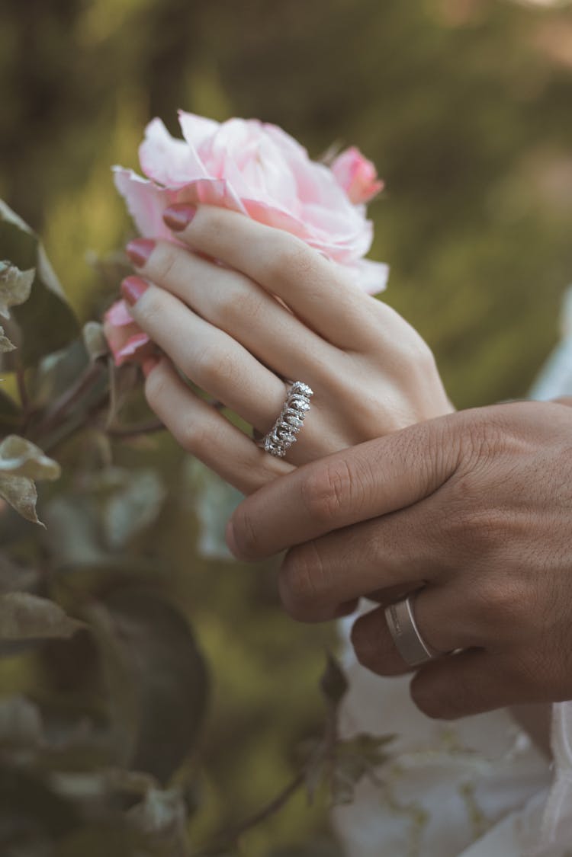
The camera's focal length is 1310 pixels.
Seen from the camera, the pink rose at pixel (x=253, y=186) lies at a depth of 37.2 cm.
